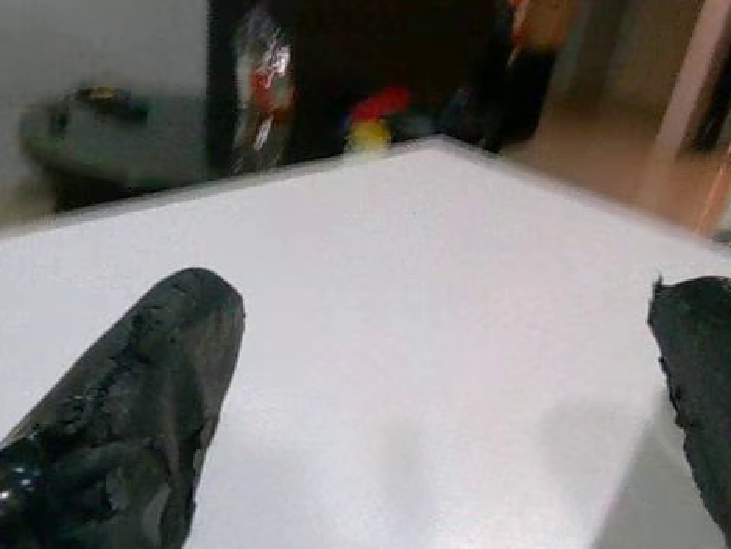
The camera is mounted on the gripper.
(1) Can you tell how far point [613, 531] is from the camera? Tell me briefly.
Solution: 25.0 cm from the camera.
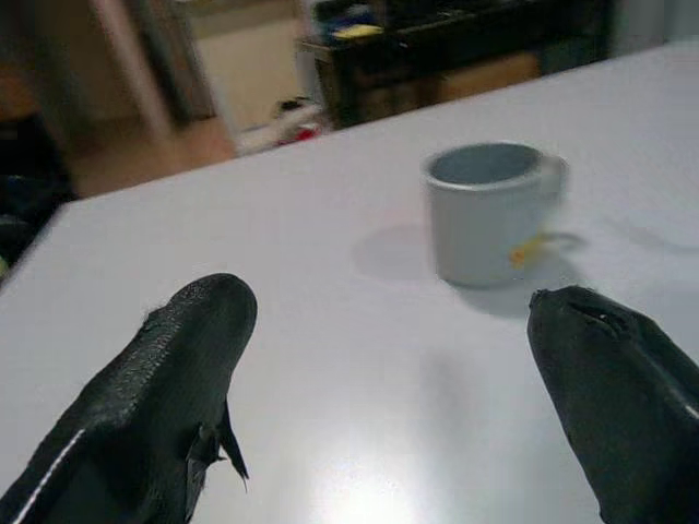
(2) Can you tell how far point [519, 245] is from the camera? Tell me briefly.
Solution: 27.7 cm from the camera.
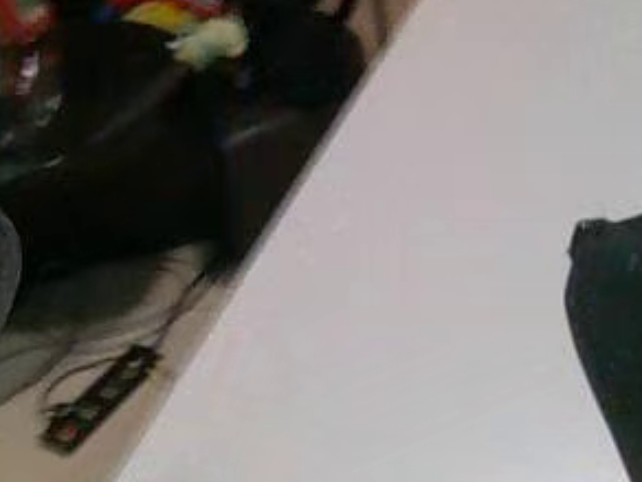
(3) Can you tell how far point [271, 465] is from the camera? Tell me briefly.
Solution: 30.3 cm from the camera.
